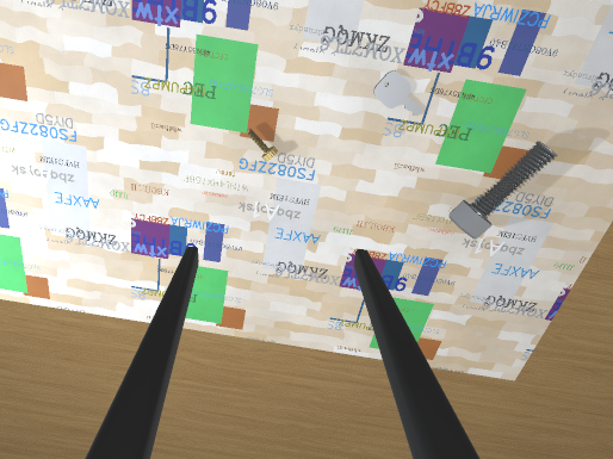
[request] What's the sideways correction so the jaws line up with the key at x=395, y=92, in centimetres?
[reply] Right by 10.0 cm
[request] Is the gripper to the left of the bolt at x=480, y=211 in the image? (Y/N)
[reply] Y
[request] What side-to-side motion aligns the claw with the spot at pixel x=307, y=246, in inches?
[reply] Right by 1.4 in
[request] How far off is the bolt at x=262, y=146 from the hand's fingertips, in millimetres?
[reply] Roughly 217 mm
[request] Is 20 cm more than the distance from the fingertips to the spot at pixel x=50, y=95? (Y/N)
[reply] N
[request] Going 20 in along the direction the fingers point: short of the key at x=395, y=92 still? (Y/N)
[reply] N
